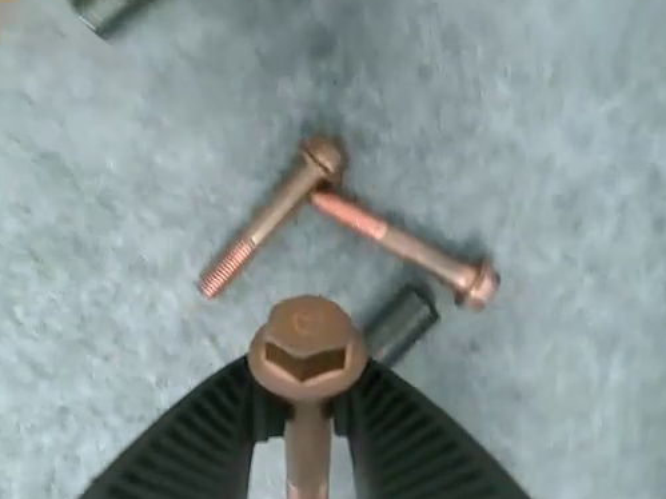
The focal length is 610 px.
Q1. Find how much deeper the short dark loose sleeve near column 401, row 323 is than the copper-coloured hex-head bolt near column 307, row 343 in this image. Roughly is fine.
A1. 11 centimeters

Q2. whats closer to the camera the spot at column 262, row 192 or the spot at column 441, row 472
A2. the spot at column 441, row 472

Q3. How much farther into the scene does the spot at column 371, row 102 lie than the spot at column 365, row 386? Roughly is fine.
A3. 9 centimeters

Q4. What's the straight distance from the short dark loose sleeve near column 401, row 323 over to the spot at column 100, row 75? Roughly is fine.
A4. 13 centimeters

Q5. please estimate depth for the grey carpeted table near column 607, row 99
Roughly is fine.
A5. 20 centimeters

